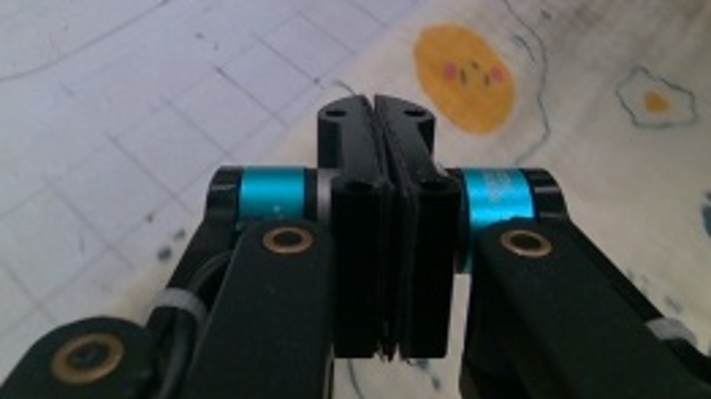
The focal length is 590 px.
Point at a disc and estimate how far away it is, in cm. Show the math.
Pixel: (470, 77)
Edge pixels: (421, 34), (505, 119)
Size in pixels = √((505 − 421)² + (119 − 34)²) = 120 px
Real size ≈ 4.2 cm
Depth = focal length × real size / size in pixels = 590 × 4.2 / 120 = 20.6 cm
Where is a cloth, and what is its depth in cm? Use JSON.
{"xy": [685, 147], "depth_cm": 20.0}
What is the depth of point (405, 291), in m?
0.078
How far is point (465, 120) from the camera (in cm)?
18.6
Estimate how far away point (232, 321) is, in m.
0.056
